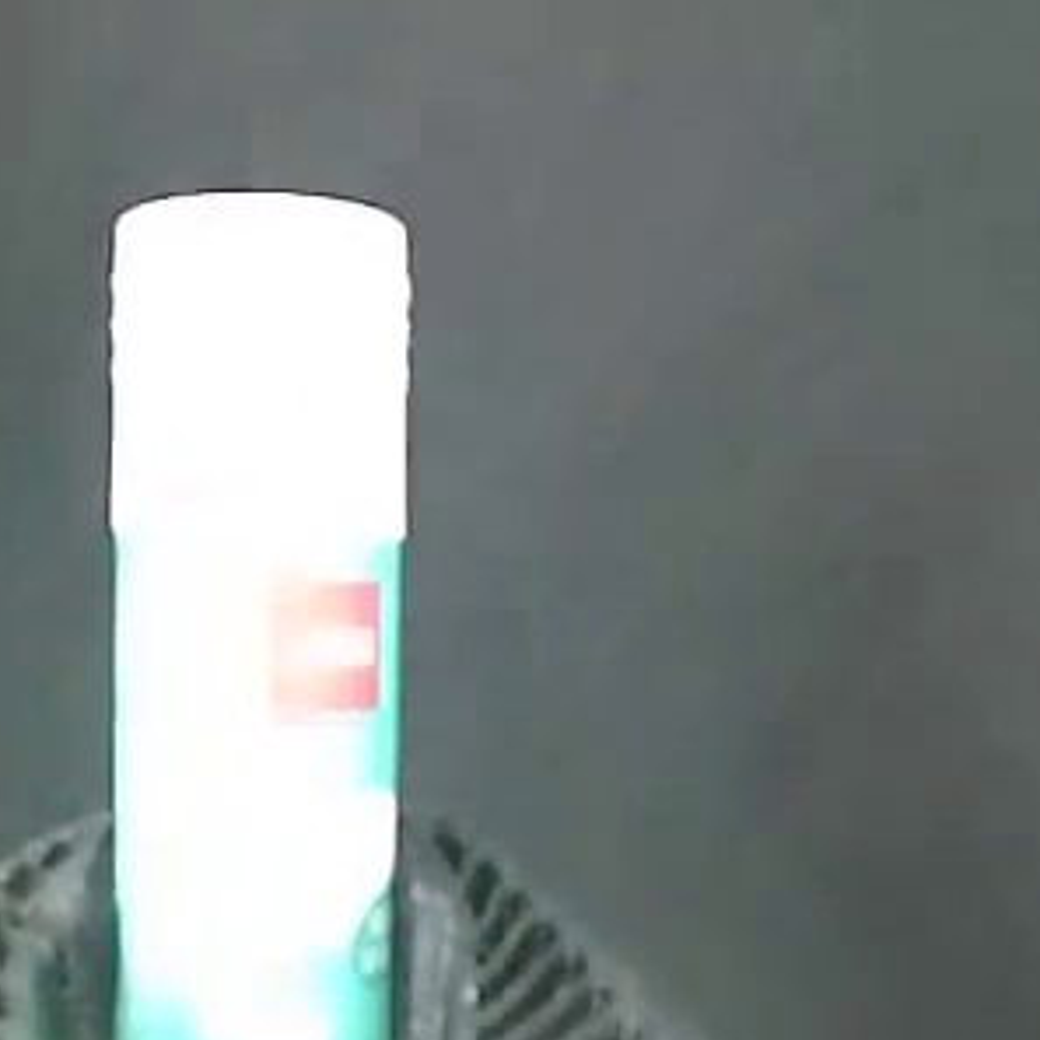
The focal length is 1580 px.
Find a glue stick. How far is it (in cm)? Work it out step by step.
Pixel: (260, 299)
Edge pixels: (118, 822), (395, 823)
Size in pixels = √((395 - 118)² + (823 - 822)²) = 277 px
Actual size ≈ 2.2 cm
Distance from the camera = focal length · actual size / size in pixels = 1580 · 2.2 / 277 = 12.5 cm
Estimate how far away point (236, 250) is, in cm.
12.0
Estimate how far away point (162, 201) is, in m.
0.262
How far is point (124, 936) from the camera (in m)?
0.128
